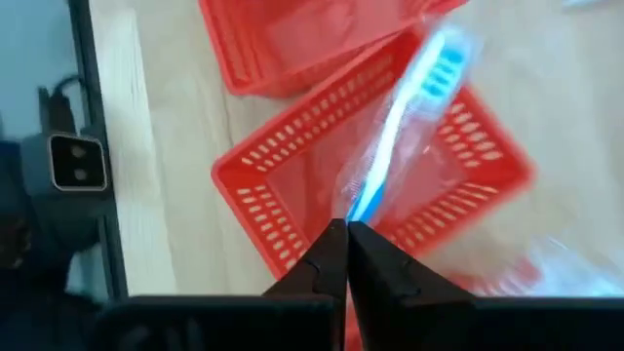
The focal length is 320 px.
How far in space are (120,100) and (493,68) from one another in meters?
0.30

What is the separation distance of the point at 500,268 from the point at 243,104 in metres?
0.23

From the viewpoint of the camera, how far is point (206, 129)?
0.26 m

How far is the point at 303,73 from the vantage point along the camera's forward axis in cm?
19.9

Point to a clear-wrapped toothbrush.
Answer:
[409,128]

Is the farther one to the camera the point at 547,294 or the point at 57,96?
the point at 57,96

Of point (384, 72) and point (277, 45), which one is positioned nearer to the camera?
point (384, 72)

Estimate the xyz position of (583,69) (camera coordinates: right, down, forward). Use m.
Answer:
(0.186, -0.075, 0.217)

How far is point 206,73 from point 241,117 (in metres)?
0.05

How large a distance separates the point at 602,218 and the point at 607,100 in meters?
0.08

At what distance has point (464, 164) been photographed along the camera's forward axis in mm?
219

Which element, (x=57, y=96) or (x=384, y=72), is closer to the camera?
(x=384, y=72)

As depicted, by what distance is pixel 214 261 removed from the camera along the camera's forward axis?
0.826 feet

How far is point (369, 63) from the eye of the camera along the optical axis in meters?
0.19

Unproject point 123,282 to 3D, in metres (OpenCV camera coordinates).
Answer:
(-0.161, 0.088, 0.265)

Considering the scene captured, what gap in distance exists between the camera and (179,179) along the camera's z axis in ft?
0.85

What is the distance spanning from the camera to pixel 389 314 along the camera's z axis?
62 millimetres

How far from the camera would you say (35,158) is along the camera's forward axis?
22.5 centimetres
